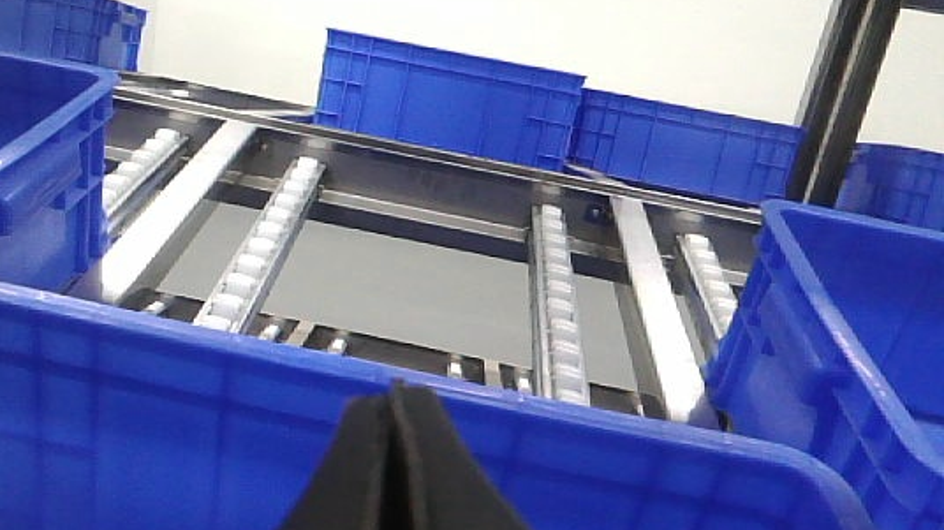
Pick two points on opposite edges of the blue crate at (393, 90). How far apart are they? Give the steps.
True size ≈ 41.6 cm
Edges: (322, 77), (573, 124)
Size in pixels = √((573 − 322)² + (124 − 77)²) = 255 px
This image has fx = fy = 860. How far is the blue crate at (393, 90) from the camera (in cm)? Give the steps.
Depth = focal length × true size / size in pixels = 860 × 41.6 / 255 = 140.3 cm
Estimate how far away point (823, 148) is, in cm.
172.1
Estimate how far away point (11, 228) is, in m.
0.548
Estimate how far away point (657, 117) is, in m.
1.726
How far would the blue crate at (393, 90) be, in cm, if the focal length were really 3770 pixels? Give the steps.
Depth = focal length × true size / size in pixels = 3770 × 41.6 / 255 = 615.0 cm
